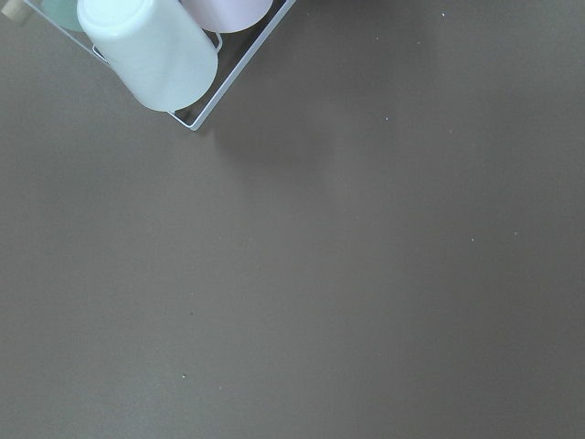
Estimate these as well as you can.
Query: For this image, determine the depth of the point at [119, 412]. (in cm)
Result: 42.4 cm from the camera.
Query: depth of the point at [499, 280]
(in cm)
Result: The point at [499, 280] sits about 39.4 cm away.
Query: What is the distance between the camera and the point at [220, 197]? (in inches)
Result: Looks like 16.5 in.
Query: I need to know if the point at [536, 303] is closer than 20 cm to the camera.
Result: no
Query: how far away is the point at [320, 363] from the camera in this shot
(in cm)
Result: Around 40.7 cm.
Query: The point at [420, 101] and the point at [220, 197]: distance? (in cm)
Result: About 21.2 cm.
